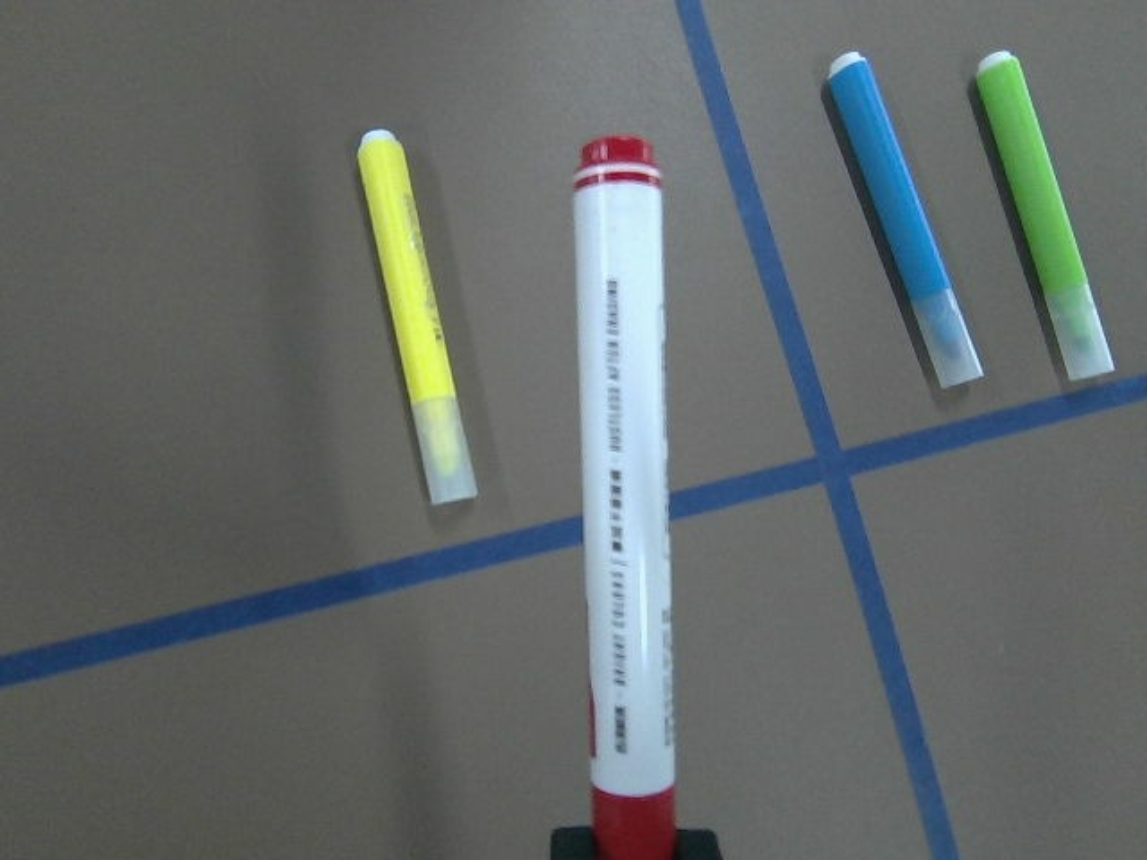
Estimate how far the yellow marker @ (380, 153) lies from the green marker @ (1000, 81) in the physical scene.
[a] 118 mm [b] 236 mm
[b]
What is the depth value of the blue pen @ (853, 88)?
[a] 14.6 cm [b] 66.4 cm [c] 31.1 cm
[c]
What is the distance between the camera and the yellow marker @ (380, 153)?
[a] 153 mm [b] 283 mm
[b]
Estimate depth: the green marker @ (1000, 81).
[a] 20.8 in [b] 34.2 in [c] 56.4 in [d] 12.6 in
[d]
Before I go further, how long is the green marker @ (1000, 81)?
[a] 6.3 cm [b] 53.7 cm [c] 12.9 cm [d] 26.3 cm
[c]
